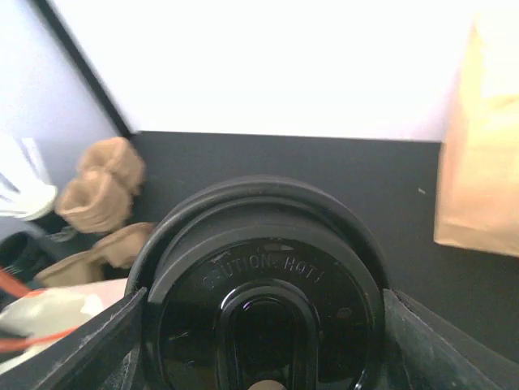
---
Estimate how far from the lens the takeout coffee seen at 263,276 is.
87 millimetres
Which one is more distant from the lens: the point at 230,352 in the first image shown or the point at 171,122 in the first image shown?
the point at 171,122 in the first image shown
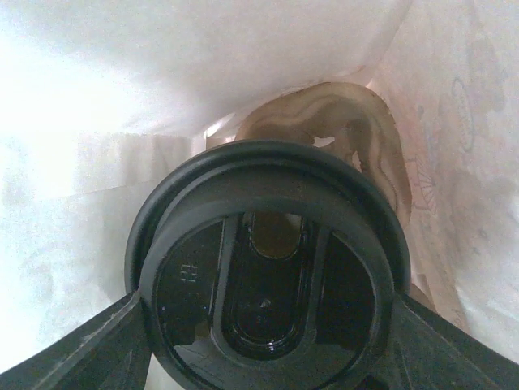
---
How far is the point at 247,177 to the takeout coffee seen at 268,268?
26 millimetres
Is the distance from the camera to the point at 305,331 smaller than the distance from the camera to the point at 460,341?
no
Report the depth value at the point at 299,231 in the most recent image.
86 millimetres
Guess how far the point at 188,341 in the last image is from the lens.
87 millimetres
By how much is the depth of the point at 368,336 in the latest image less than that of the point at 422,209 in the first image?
462 millimetres
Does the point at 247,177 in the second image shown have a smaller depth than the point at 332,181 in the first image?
yes
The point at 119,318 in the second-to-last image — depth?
71 millimetres
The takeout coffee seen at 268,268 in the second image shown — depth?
87 millimetres
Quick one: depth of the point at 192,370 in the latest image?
89 millimetres
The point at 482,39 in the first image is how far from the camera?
373 millimetres
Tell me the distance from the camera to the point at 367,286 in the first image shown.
88 millimetres
